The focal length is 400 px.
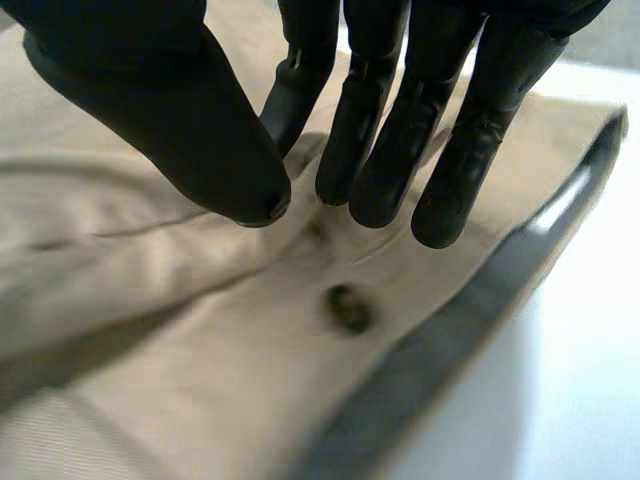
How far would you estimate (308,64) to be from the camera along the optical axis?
147 mm

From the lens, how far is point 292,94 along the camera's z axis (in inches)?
5.89

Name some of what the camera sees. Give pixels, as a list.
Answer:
- dark button (347, 309)
